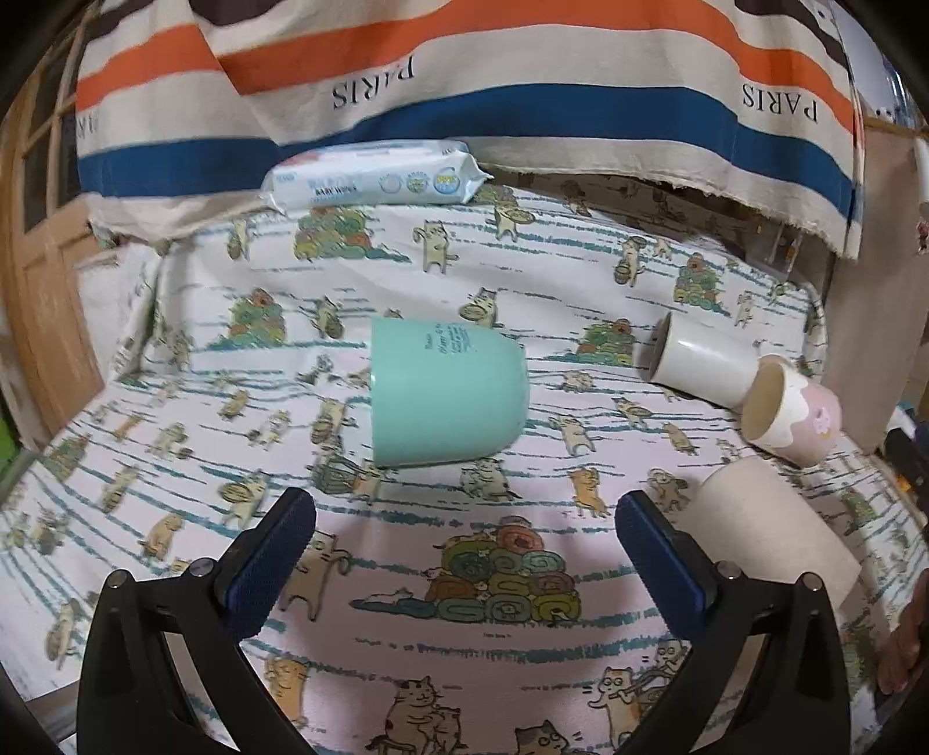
[request] Depth-wise, the white cup at pixel <695, 358> or the cat-print cloth at pixel <472, 606>: which comes first?
[reply] cat-print cloth
[request] Ignore everything else; how wide is the teal cup at pixel <450, 386>? [cm] Leave out the unit.
[reply] 8.7
[request] depth of the teal cup at pixel <450, 386>
[cm] Leave out the unit.
[reply] 18.5
